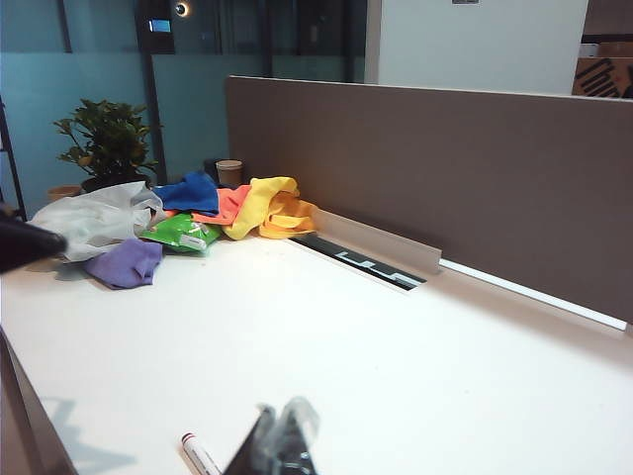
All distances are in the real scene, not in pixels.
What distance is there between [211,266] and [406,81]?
5.088 ft

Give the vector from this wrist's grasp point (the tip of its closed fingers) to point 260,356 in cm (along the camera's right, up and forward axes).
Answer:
(-7.8, -13.3, 54.0)

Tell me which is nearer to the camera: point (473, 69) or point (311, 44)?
point (473, 69)

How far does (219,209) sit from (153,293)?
28.6 centimetres

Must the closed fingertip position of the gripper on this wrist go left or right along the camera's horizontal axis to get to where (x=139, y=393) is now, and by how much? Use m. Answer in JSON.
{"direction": "left", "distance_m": 0.219}

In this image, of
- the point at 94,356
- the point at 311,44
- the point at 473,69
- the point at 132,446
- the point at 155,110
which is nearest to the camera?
the point at 132,446

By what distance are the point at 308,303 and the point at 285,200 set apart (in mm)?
398

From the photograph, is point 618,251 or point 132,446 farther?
point 618,251

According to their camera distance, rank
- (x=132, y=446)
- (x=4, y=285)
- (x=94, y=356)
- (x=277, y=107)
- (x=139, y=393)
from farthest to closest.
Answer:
(x=277, y=107), (x=4, y=285), (x=94, y=356), (x=139, y=393), (x=132, y=446)

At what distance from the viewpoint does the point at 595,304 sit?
0.709 meters

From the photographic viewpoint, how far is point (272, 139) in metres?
1.149

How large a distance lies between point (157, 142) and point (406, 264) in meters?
2.865

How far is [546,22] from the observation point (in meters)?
2.054

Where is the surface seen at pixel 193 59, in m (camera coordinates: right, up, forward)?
(-0.950, 1.299, 3.332)

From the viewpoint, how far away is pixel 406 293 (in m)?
0.810

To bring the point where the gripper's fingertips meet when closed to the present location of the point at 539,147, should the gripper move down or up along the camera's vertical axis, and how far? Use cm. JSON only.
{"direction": "up", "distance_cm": 17.3}

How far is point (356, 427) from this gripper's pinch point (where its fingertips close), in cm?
45.8

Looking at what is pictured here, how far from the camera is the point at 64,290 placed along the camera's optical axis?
2.689ft

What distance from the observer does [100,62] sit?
2.901 metres

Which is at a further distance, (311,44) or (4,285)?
(311,44)

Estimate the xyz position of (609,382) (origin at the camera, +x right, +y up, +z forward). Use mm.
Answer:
(374, -190, 587)

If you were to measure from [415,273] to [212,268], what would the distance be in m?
0.407

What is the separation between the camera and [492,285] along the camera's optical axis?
84.4 cm

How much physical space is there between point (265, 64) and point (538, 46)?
2.245 m

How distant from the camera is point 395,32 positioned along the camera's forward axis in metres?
2.015

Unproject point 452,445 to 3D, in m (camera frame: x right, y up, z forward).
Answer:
(0.141, -0.227, 0.490)

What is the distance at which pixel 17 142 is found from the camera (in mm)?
2672
